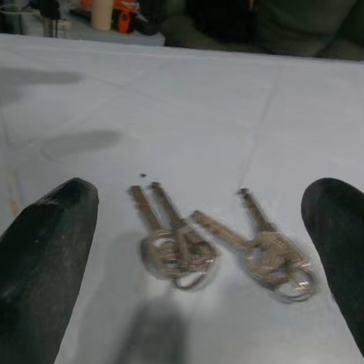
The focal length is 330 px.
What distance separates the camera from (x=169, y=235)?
0.157 metres

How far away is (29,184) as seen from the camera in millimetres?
163

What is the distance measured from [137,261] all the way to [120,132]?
0.333 feet

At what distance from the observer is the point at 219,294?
14.1cm

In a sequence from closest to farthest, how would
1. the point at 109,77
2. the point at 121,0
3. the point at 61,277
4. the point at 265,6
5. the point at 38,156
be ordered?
the point at 61,277
the point at 38,156
the point at 109,77
the point at 265,6
the point at 121,0

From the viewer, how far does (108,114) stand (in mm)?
228

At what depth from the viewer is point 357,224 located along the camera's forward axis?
0.252ft

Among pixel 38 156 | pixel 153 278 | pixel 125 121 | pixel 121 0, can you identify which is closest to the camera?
pixel 153 278

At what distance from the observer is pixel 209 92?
29.8 centimetres

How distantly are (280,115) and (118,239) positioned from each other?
210mm

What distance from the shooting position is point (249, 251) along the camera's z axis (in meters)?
0.160

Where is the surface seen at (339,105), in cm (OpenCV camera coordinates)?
(17.6, -8.5, 35.8)

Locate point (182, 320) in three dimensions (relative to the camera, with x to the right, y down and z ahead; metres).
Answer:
(0.000, 0.055, 0.130)

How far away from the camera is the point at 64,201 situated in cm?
7.9

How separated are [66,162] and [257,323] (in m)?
0.127

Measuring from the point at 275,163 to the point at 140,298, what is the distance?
0.143 metres

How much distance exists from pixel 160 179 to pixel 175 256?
5.6 cm

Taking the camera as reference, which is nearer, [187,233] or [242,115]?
[187,233]

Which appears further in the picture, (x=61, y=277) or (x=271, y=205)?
(x=271, y=205)

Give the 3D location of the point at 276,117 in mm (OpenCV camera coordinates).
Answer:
(86, -59, 292)

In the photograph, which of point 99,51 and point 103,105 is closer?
point 103,105

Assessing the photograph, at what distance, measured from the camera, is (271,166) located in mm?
228

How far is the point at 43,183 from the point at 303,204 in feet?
0.411
